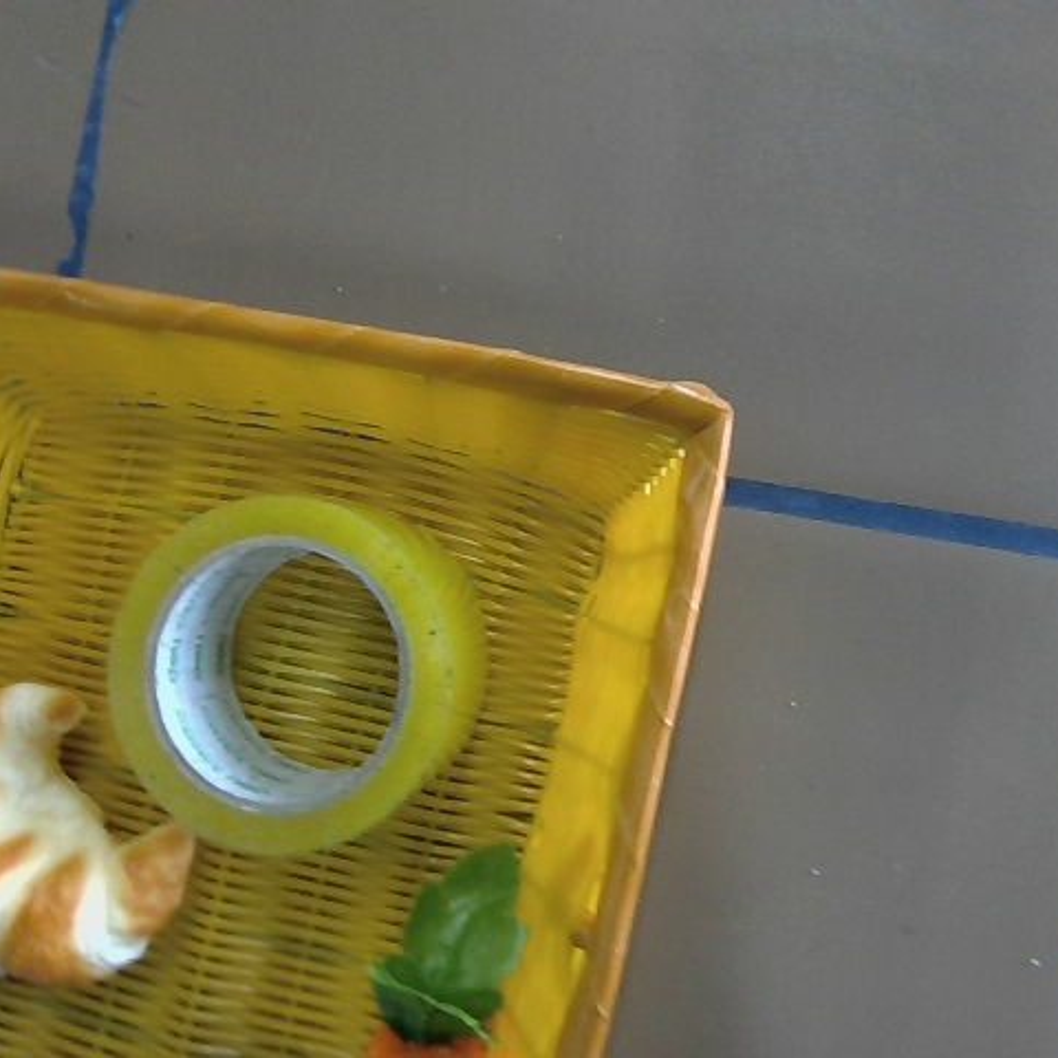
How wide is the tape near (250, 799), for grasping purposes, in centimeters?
~11.2 centimeters
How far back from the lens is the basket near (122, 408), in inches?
~14.3 inches
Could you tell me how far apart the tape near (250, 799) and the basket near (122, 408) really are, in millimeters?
~151 millimeters
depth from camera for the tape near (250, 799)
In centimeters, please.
~31.1 centimeters
